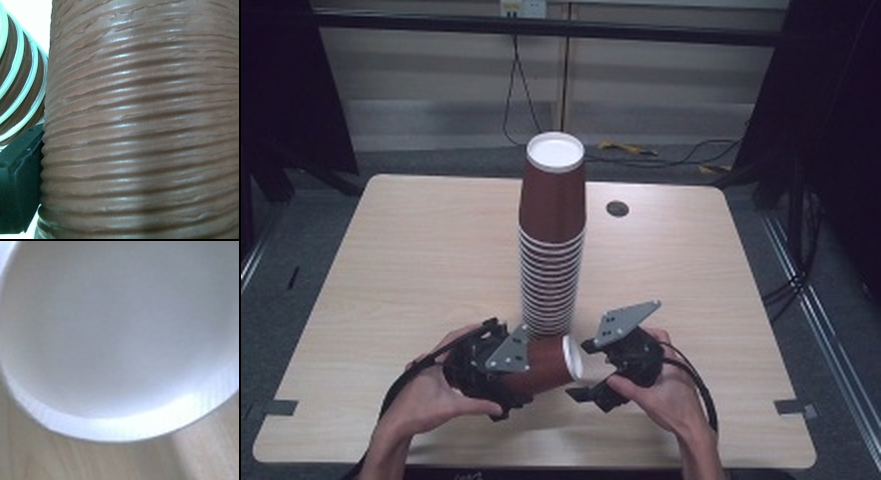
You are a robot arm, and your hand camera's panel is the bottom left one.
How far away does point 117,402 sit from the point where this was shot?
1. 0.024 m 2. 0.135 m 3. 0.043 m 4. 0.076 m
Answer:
4.
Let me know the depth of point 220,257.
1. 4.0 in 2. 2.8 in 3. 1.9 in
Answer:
2.
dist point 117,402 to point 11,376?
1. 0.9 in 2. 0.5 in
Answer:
1.
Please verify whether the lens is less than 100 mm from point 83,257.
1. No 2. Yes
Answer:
2.
